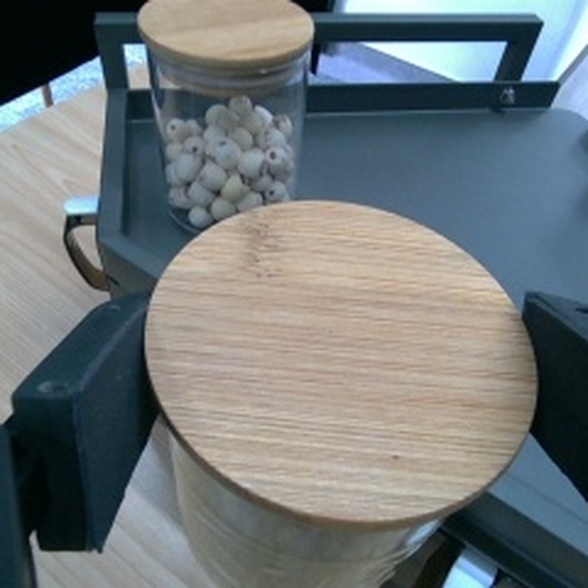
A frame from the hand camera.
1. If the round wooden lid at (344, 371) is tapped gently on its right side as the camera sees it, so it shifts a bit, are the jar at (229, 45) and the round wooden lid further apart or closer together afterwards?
closer together
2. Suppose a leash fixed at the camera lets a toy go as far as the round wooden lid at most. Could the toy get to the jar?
no
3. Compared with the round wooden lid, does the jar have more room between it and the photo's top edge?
no
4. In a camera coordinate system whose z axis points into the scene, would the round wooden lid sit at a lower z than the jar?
yes
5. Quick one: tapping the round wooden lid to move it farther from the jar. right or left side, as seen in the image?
left
